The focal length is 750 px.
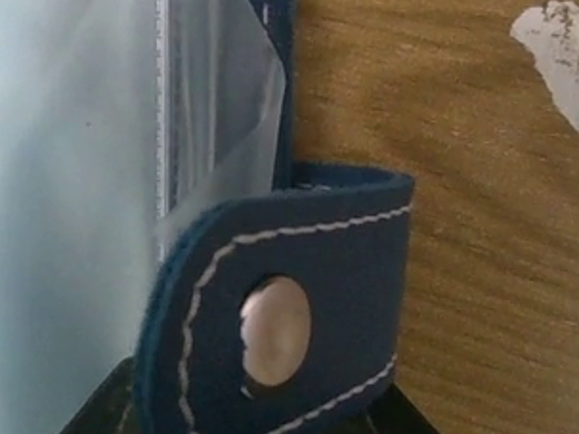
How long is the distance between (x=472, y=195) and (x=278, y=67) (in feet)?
0.095

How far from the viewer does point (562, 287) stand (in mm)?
96

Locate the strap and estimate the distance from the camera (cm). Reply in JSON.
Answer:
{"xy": [285, 329], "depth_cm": 6.1}

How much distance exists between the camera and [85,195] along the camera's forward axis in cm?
8.4

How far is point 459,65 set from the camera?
0.091 metres

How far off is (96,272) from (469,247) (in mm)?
46

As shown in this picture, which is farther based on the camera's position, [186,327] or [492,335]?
[492,335]

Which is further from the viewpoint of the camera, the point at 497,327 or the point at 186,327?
the point at 497,327

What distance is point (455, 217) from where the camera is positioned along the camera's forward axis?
0.095m

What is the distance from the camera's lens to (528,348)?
0.098 m

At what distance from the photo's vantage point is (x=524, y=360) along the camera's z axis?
9.8 cm

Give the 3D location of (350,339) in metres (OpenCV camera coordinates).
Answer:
(0.005, 0.011, 0.069)

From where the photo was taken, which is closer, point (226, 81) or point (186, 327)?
point (186, 327)

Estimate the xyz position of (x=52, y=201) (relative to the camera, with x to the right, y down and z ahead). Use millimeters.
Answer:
(-27, -2, 84)

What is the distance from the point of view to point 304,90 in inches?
3.63

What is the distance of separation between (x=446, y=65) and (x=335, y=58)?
0.044 ft

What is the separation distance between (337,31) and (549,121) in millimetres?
28

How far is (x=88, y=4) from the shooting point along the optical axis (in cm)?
7.9
